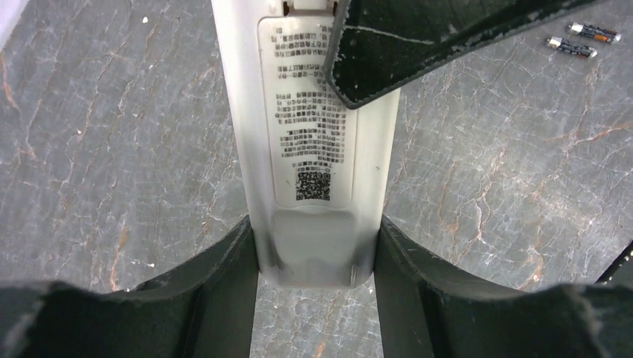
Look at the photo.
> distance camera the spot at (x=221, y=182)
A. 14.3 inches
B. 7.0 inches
A
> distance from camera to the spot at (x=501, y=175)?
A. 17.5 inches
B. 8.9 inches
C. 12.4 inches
C
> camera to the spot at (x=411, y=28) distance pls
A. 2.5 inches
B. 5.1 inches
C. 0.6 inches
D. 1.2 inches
A
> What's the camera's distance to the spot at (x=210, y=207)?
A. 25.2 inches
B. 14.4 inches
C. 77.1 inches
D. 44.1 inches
B
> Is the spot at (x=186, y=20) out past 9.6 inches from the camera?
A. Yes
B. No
A
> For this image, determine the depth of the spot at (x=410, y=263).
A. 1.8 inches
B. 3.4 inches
B
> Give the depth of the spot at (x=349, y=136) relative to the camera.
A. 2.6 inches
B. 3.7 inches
B
